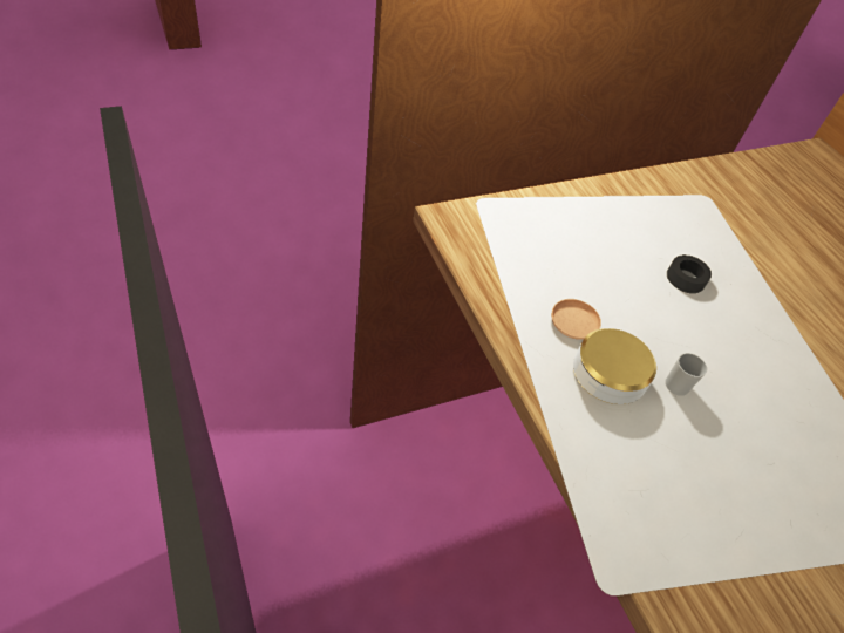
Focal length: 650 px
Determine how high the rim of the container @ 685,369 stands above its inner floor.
3.8 centimetres
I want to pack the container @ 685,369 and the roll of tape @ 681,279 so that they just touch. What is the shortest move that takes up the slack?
14.0 centimetres
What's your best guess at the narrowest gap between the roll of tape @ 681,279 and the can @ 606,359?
14.3 centimetres
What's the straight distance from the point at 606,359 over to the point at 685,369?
10.3 centimetres
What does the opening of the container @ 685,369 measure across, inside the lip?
3.0 centimetres
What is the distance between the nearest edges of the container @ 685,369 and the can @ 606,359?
2.0 centimetres
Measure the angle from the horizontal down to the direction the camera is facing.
50 degrees
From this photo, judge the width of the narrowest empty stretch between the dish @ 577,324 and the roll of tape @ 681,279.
13.2 centimetres
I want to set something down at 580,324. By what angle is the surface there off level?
0 degrees
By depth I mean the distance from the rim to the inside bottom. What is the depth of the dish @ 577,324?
0.8 centimetres
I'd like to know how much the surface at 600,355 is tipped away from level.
0 degrees
